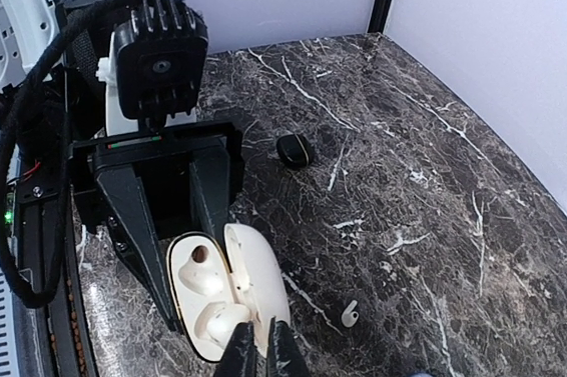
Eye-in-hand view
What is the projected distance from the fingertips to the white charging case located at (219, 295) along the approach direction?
Around 0.028 metres.

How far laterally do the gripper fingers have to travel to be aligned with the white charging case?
Left by 0.016 metres.

